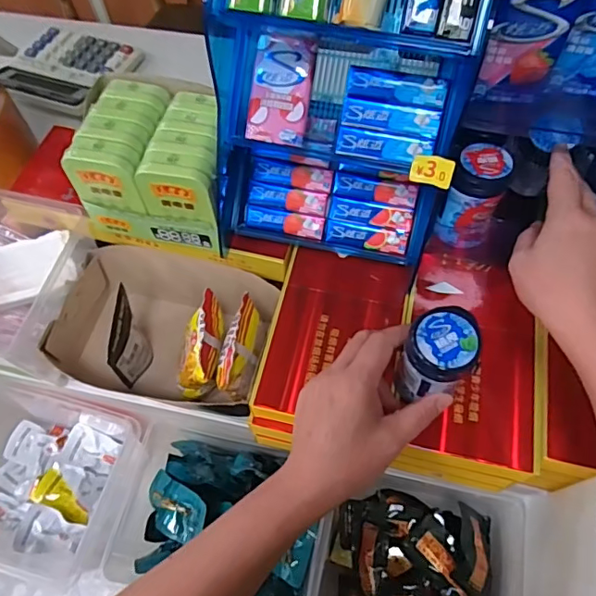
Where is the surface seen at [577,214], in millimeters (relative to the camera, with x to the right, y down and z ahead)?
(195, -59, 360)

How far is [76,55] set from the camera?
0.74 m

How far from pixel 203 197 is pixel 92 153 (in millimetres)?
91

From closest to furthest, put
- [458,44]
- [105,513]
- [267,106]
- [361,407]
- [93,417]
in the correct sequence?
[458,44] < [361,407] < [267,106] < [105,513] < [93,417]

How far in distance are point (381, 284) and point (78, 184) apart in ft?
0.89

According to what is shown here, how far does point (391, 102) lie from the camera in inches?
14.60

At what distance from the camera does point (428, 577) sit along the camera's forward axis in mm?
510

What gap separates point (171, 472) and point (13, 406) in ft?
0.78

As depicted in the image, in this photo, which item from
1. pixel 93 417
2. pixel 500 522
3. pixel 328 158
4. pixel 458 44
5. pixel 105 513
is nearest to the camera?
pixel 458 44

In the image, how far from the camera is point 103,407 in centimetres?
54.3

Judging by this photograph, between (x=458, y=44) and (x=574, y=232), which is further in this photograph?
(x=574, y=232)

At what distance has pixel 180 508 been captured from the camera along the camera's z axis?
493 millimetres

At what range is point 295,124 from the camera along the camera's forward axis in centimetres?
38.3

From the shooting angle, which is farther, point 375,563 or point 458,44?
point 375,563

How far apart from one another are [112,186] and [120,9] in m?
1.69

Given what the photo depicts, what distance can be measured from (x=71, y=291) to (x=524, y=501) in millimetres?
480

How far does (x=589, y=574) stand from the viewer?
0.36m

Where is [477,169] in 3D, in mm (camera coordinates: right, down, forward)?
(139, -99, 398)

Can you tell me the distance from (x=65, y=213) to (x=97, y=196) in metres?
0.08

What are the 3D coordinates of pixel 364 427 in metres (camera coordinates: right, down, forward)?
(0.044, 0.086, 0.343)

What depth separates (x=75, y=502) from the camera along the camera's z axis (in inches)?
22.65

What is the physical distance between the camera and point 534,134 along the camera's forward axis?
1.388 feet

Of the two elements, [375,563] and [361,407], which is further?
[375,563]
